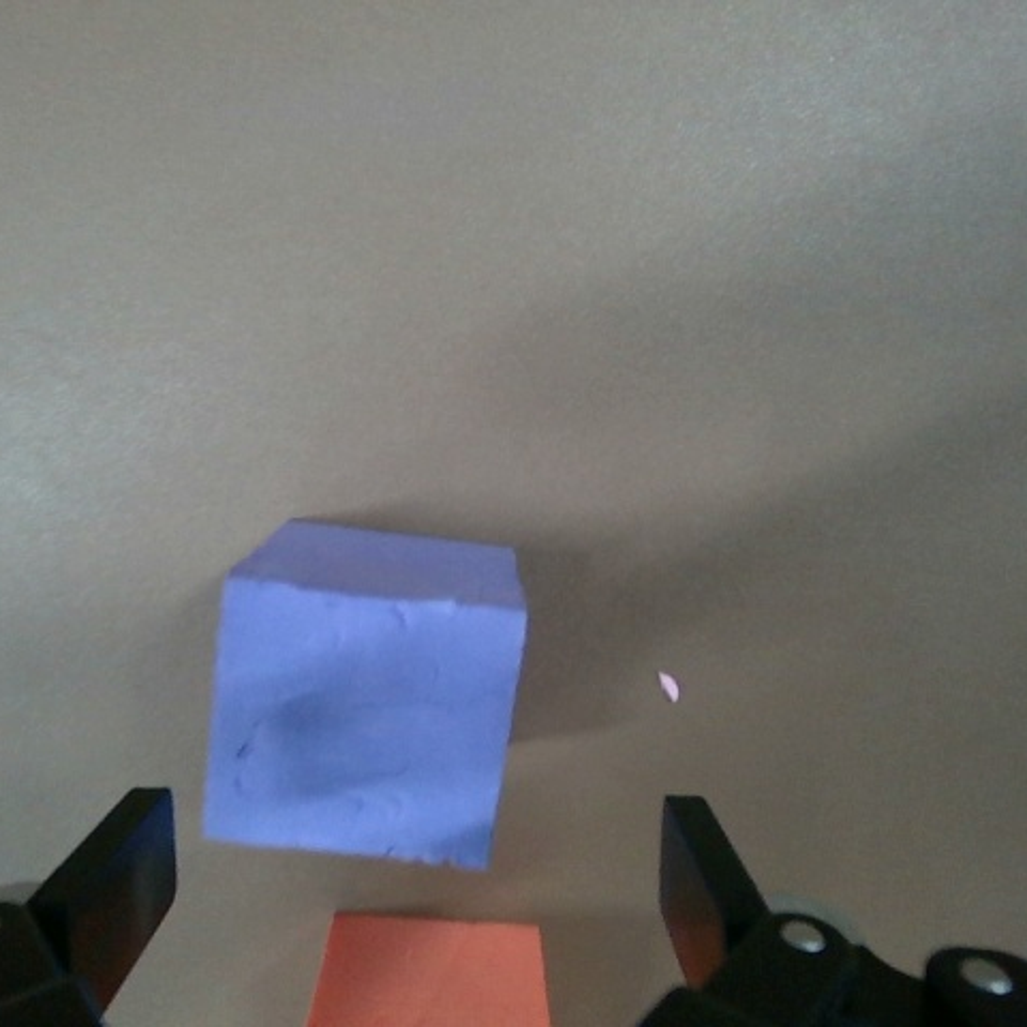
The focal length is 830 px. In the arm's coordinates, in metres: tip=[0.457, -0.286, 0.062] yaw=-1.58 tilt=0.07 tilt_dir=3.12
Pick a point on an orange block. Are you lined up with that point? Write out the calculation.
Orange block: pixel (394, 972)
Spot straight below the gripper: (421, 814)
Gap right in the picture ≈ -0.012 m
Gap up in the picture ≈ -0.071 m
Picture right, in the arm's axes = (cos(yaw), sin(yaw)) = (cos(-1.58), sin(-1.58)) = (-0.009, -1.000)
Picture up, in the arm's axes = (-sin(yaw), cos(yaw)) = (1.000, -0.009)
Move = gap right × picture right + gap up × picture up = -0.012 × (-0.009, -1.000) + (-0.071) × (1.000, -0.009) = (-0.071, 0.013) m
Target = tip + move = (0.457, -0.286) + (-0.071, 0.013) = (0.386, -0.273) m
Length of the move = √((-0.071)² + 0.013²) = 0.072 m
Lined up (within 0.02 m)? 0.072 ≥ 0.02, so no
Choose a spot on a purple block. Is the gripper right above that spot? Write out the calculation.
Purple block: pixel (366, 642)
Spot straight below the gripper: (421, 814)
Gap right in the picture ≈ -0.010 m
Gap up in the picture ≈ 0.038 m
Picture right, in the arm's axes = (cos(yaw), sin(yaw)) = (cos(-1.58), sin(-1.58)) = (-0.009, -1.000)
Picture up, in the arm's axes = (-sin(yaw), cos(yaw)) = (1.000, -0.009)
Move = gap right × picture right + gap up × picture up = -0.010 × (-0.009, -1.000) + 0.038 × (1.000, -0.009) = (0.038, 0.010) m
Target = tip + move = (0.457, -0.286) + (0.038, 0.010) = (0.495, -0.276) m
Length of the move = √(0.038² + 0.010²) = 0.039 m
Lined up (within 0.02 m)? 0.039 ≥ 0.02, so no
